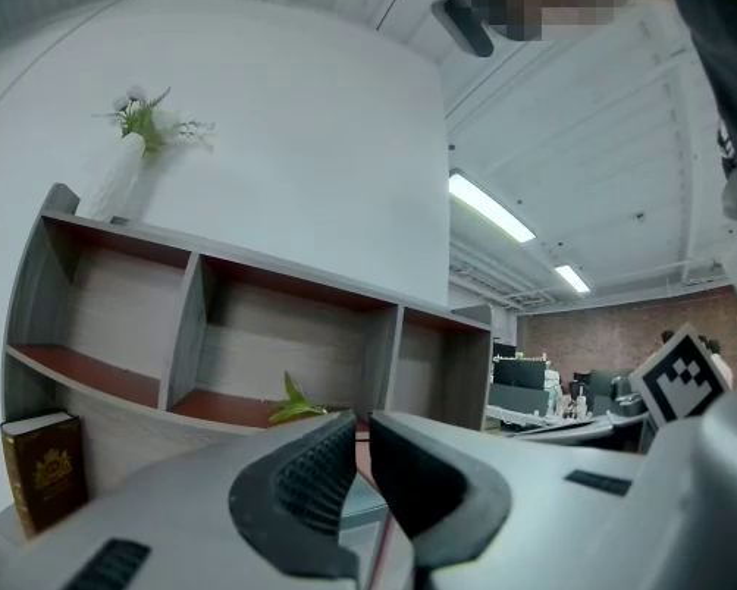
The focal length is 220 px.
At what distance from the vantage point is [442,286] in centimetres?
59.8

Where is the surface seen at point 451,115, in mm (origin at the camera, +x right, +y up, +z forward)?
(633, 1354, 1353)

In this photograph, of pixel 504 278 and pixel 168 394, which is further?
pixel 504 278

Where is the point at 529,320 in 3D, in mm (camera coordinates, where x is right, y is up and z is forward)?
(3734, -570, 4488)

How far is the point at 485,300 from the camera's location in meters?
4.412

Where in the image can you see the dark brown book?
[43,468]

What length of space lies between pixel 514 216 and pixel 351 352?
1.981 m

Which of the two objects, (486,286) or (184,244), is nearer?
(184,244)

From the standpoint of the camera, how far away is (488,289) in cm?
413.8

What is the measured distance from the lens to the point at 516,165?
1613 millimetres

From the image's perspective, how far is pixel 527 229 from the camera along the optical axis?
1.783 m

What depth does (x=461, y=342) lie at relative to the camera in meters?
0.513

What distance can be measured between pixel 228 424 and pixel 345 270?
356mm

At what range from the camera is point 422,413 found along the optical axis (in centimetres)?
49.2

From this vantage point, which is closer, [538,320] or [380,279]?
[380,279]

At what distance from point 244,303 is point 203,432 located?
0.248 metres

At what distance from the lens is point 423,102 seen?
0.764 meters

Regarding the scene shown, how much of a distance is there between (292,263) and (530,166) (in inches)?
88.60
